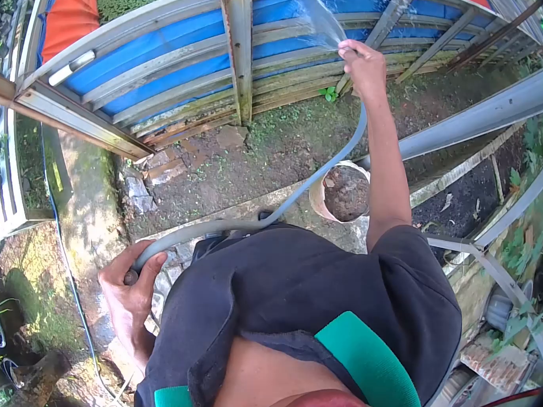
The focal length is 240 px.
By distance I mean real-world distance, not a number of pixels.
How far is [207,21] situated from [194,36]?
0.075 meters

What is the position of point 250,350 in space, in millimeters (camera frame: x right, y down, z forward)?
(-12, 122, 175)

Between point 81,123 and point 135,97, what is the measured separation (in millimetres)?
230

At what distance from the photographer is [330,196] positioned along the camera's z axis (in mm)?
1150

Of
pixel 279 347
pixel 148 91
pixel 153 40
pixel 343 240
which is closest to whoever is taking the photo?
pixel 279 347

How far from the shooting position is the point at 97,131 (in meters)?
0.768

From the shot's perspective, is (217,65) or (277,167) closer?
(217,65)

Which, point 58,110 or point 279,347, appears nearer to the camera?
point 279,347

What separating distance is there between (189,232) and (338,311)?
0.211m

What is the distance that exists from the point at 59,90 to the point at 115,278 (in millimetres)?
641

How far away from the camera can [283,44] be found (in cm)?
77.4

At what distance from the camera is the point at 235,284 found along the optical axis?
0.237 m

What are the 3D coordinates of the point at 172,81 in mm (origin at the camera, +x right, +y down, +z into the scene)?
(-347, -449, 750)

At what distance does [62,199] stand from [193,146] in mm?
993

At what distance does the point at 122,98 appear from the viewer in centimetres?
70.8

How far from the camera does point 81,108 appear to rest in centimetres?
57.8

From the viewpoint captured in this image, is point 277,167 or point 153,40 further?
point 277,167

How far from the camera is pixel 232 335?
0.602 ft

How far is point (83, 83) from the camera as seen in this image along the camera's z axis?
1.609 feet

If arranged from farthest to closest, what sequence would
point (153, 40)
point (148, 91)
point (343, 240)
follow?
point (343, 240) > point (148, 91) > point (153, 40)

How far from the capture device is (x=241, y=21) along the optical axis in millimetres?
535

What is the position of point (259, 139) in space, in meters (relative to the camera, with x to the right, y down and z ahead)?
(-0.063, -0.374, 1.387)

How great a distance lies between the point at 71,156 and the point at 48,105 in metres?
0.954
